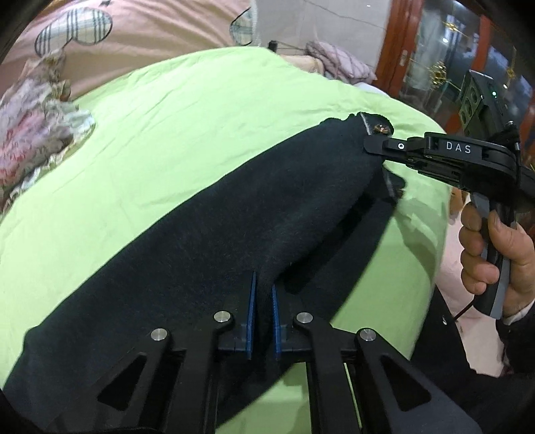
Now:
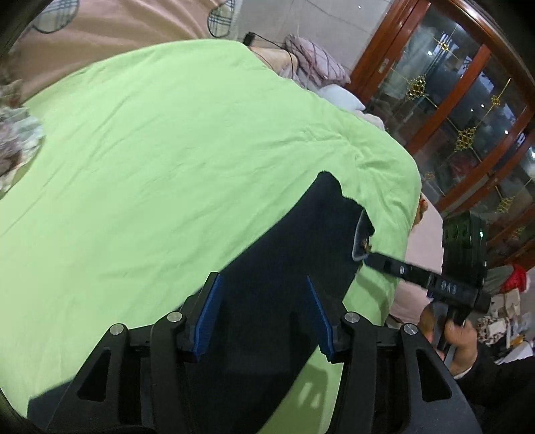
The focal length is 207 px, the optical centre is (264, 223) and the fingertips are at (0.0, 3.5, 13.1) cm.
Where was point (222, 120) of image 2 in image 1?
[256, 99]
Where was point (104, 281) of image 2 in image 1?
[145, 208]
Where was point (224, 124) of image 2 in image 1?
[259, 102]
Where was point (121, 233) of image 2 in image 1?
[168, 173]
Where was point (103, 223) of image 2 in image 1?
[152, 169]
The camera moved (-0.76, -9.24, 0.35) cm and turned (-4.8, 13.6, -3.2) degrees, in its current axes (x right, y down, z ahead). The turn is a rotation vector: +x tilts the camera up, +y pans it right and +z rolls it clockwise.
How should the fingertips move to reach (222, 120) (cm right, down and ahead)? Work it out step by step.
Same point in image 1: (256, 99)
Lens distortion: too large to triangulate
Estimated depth ≈ 28.2 cm
Right of the camera ≈ -6.5 cm
Down from the camera ≈ -15.8 cm
From the fingertips = (right, down, depth) − fingertips = (-6.5, -15.8, 28.2) − (0.0, 3.5, 13.1) = (-6.5, -19.3, 15.1) cm
Would closing now pinch that exact spot? no
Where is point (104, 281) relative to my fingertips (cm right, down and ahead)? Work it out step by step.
Same point in image 1: (145, 208)
Lens distortion: too large to triangulate
Estimated depth ≈ 15.9 cm
Right of the camera ≈ -16.4 cm
Down from the camera ≈ 5.9 cm
From the fingertips = (right, down, depth) − fingertips = (-16.4, 5.9, 15.9) − (0.0, 3.5, 13.1) = (-16.4, 2.4, 2.8) cm
Would closing now pinch that exact spot? no
